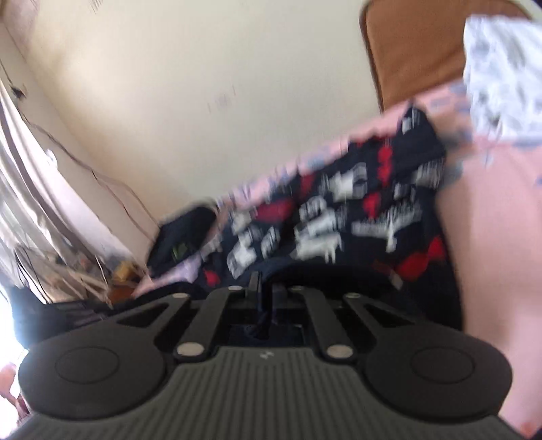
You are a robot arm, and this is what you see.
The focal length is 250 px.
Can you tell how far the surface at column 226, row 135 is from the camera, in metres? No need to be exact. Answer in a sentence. From the lens, the surface at column 226, row 135 is about 0.50 m away.
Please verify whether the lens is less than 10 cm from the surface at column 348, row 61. no
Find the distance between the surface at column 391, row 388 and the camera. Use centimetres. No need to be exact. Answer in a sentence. From the lens, the surface at column 391, row 388 is about 4 cm away.
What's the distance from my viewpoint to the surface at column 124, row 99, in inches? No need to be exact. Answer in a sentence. Seen from the camera, the surface at column 124, row 99 lies at a depth of 20 in.
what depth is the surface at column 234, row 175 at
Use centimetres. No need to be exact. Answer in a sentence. From the viewpoint of this photo, the surface at column 234, row 175 is 57 cm away.
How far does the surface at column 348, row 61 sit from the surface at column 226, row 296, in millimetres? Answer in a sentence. The Euclidean distance from the surface at column 226, row 296 to the surface at column 348, row 61 measures 400 mm.
